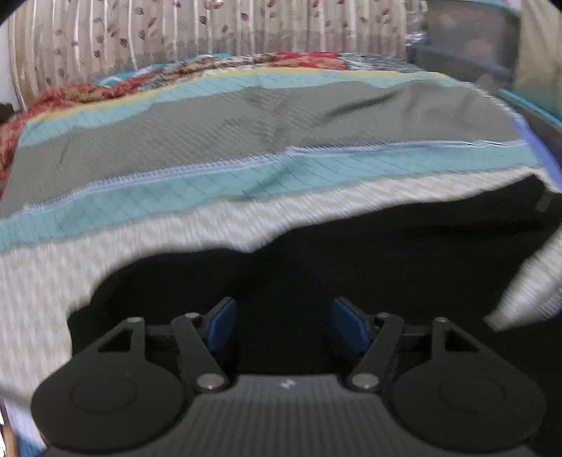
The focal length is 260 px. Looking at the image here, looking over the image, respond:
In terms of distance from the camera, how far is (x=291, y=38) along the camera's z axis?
0.82 meters

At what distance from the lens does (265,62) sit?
0.54 metres

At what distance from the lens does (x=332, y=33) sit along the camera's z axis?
81.8cm

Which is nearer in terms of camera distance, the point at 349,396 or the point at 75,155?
the point at 349,396

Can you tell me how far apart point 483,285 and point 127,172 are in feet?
1.56

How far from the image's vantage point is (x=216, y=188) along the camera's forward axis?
33.0cm

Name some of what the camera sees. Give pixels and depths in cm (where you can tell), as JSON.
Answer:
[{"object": "bed", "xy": [105, 266], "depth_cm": 24.1}, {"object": "flowery curtain", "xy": [210, 27], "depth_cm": 72.2}, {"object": "red floral blanket", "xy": [70, 93]}]

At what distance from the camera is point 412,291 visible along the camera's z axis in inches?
7.91

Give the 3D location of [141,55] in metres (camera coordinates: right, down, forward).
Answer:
(-0.578, -0.737, 0.715)

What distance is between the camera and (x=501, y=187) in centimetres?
31.6

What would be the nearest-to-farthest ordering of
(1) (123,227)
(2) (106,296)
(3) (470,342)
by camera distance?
(3) (470,342), (2) (106,296), (1) (123,227)

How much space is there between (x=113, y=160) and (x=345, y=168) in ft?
1.21

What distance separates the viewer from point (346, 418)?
4.6 centimetres

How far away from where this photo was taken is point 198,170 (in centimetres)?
34.3

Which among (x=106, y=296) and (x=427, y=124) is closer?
(x=106, y=296)

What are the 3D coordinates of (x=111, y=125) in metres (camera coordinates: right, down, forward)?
(-0.350, -0.230, 0.395)

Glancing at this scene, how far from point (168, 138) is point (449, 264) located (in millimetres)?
427

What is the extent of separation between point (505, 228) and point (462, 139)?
0.812 ft
